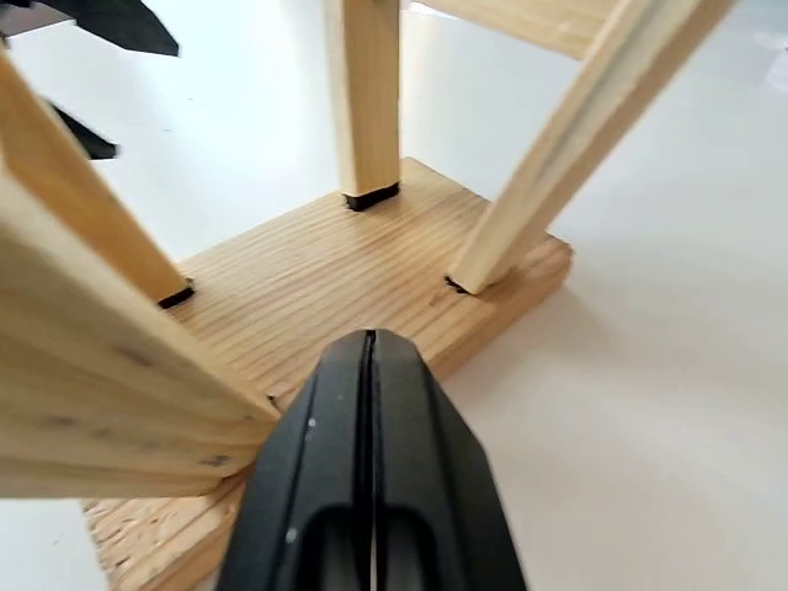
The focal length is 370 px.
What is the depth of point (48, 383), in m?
0.059
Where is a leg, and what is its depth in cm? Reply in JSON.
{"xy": [362, 25], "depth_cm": 16.8}
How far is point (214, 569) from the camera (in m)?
0.121
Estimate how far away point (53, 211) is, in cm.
12.4
